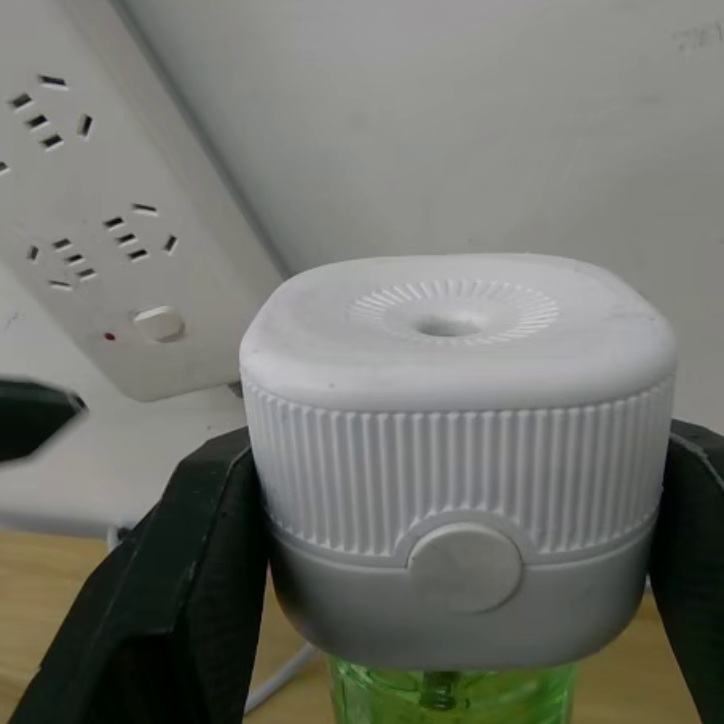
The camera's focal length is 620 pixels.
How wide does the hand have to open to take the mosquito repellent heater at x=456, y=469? 5.0 centimetres
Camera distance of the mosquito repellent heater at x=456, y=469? Around 6.8 centimetres.
